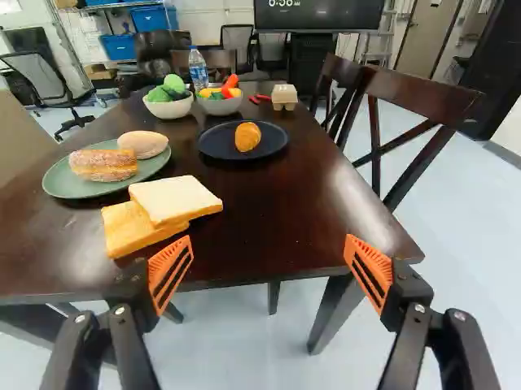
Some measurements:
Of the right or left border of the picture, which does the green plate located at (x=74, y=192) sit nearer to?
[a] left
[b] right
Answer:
a
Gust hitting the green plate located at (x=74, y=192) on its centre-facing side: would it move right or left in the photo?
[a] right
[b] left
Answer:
b
